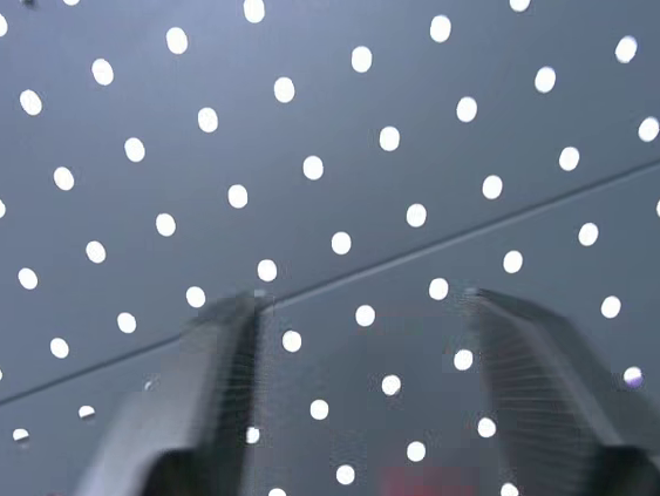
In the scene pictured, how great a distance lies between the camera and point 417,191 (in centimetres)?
14.0

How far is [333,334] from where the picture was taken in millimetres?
142

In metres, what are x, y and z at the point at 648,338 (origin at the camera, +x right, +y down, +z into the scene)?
(0.097, 0.028, 0.139)

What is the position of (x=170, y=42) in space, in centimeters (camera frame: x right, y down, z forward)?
(-4.7, -6.0, 13.7)

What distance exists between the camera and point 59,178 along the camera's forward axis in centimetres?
13.9

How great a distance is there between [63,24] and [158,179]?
2.06 inches

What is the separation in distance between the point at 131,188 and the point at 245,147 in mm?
37

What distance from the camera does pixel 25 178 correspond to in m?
0.14

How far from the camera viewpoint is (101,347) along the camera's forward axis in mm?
144

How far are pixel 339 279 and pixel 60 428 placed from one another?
0.335 ft

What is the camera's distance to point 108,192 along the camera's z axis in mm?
140

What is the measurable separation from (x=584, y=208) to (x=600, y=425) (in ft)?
0.31

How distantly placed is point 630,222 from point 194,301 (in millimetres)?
134

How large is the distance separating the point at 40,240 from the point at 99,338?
35mm

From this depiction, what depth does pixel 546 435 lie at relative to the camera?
6.9 centimetres

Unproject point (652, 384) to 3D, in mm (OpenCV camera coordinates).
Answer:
(99, 42, 140)

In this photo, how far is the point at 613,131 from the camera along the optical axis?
0.14 m

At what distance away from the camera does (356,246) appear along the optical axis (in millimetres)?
141
